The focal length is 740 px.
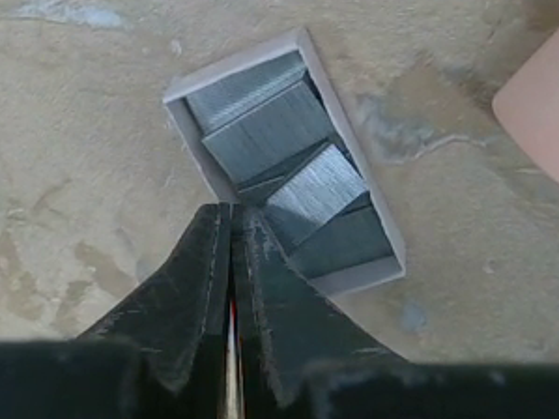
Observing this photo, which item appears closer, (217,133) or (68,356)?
(68,356)

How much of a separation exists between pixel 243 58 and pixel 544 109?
0.058 meters

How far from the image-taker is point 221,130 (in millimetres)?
152

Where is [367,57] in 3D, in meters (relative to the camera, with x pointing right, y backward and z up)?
(0.017, -0.145, 0.030)

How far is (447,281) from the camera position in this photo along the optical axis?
0.168 m

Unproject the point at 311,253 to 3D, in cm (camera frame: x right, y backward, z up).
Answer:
(0.7, -16.7, -0.9)

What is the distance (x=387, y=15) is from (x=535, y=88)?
33mm

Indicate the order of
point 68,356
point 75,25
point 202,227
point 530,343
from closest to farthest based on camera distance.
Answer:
point 68,356 < point 202,227 < point 75,25 < point 530,343

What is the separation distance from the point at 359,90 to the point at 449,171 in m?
0.026

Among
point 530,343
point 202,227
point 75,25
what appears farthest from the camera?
point 530,343

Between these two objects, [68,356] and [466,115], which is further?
[466,115]

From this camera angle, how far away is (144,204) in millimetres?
171

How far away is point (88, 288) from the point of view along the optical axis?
0.609 feet

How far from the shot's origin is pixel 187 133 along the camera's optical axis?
156mm

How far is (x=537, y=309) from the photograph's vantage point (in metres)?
0.168

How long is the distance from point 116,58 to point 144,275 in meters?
0.055

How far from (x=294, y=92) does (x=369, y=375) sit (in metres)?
0.116

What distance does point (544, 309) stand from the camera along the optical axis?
0.551ft

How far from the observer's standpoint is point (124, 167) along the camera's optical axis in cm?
16.7

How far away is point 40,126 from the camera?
0.165 metres

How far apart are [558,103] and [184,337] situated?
0.245 feet

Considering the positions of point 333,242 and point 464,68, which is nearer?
point 464,68

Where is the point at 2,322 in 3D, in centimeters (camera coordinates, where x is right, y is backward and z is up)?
(-7.4, -19.6, -3.0)
